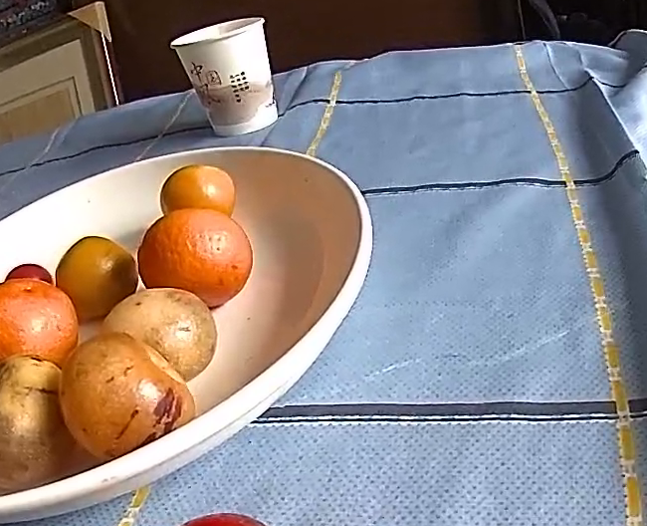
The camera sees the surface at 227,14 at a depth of 122.5 cm.
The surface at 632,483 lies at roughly 15.6 cm from the camera.
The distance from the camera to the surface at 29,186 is 50.3 cm.
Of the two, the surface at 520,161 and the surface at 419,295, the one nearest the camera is the surface at 419,295.
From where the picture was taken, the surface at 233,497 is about 18.0 cm away.
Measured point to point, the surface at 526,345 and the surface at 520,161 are 16.1 cm apart.
